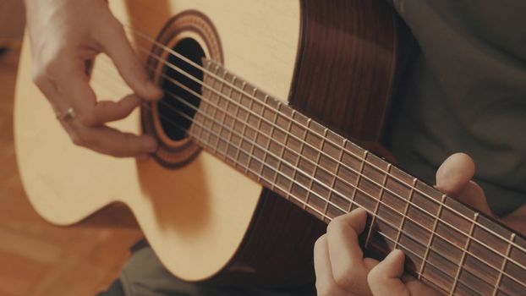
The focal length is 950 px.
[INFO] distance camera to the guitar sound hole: 788mm
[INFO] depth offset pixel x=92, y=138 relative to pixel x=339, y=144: 164mm
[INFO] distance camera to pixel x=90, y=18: 792mm
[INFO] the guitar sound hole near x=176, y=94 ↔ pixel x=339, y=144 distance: 208mm
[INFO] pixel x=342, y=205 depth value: 628mm
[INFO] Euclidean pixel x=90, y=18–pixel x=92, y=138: 100mm
